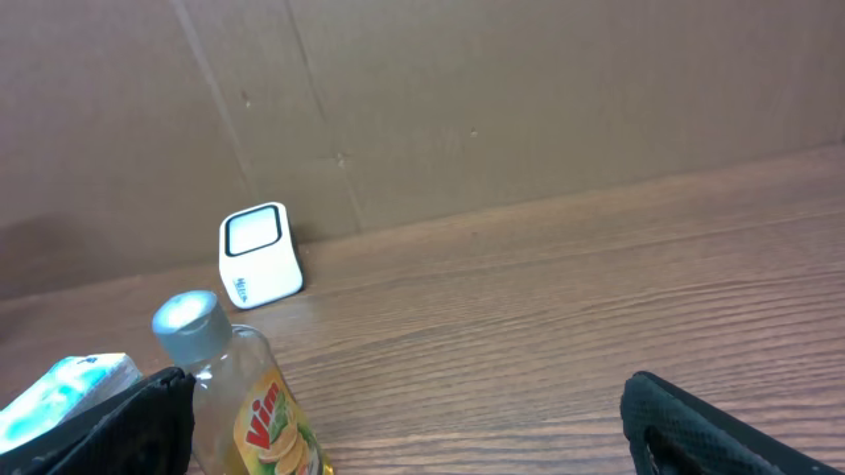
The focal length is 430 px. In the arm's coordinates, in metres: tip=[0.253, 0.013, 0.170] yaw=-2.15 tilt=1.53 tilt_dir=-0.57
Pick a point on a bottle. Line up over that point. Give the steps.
Bottle: at (254, 436)
Going straight down, the gripper lands: below the picture
Offset right in the picture ≈ -0.110 m
Offset up in the picture ≈ 0.081 m
Picture right, in the arm's axes = (cos(yaw), sin(yaw)) = (cos(-2.15), sin(-2.15)) = (-0.547, -0.837)
Picture up, in the arm's axes = (-sin(yaw), cos(yaw)) = (0.837, -0.547)
Move = offset right × picture right + offset up × picture up = -0.110 × (-0.547, -0.837) + 0.081 × (0.837, -0.547) = (0.128, 0.048) m
New position = tip + move = (0.253, 0.013) + (0.128, 0.048) = (0.381, 0.061) m
Length of the move = √(0.128² + 0.048²) = 0.137 m
Already lined up (within 0.02 m)? 0.137 ≥ 0.02, so no
